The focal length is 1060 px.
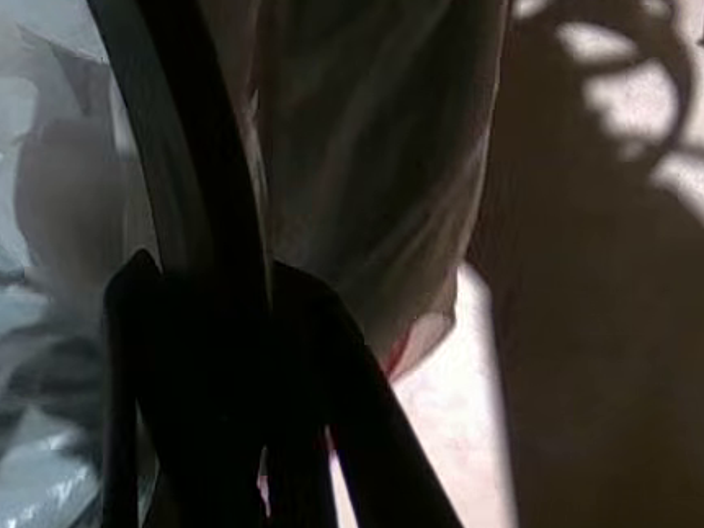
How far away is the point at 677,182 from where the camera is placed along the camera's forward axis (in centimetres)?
44.3

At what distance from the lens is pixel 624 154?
44.1 cm

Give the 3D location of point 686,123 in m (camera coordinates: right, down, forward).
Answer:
(0.124, -0.053, 0.437)

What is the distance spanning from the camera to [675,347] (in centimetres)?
46.1

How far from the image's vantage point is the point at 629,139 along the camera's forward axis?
43.9 cm

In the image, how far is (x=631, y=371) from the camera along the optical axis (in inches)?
18.30

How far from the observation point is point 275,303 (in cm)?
10.9

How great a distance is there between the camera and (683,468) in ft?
1.56

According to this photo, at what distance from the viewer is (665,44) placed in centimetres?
42.9

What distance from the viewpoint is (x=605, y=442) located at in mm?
474

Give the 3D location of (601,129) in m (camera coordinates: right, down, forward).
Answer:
(0.094, -0.051, 0.439)

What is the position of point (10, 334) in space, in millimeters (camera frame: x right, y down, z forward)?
(-62, 12, 183)
